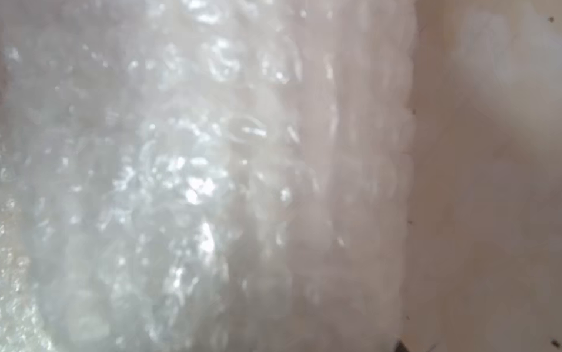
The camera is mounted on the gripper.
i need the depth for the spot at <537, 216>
about 11.3 cm
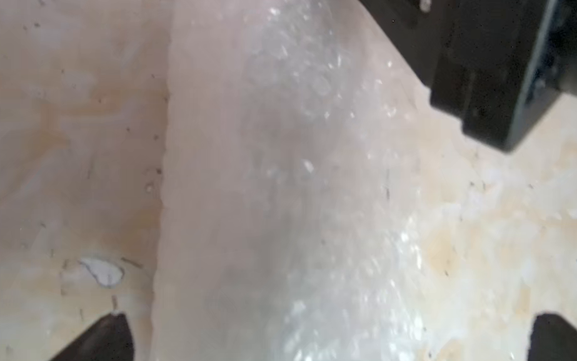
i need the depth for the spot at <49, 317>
about 17.4 cm
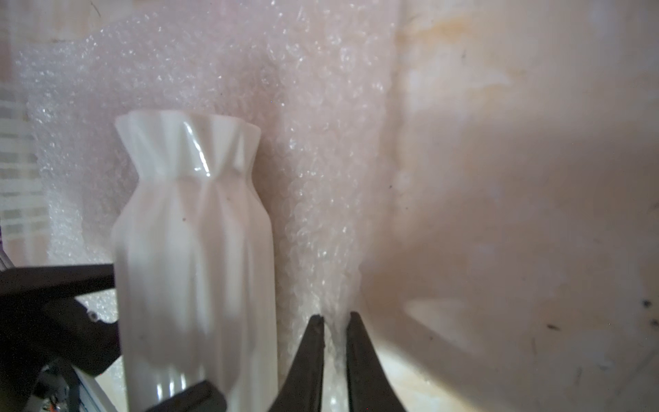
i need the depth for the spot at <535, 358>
about 7.6 cm
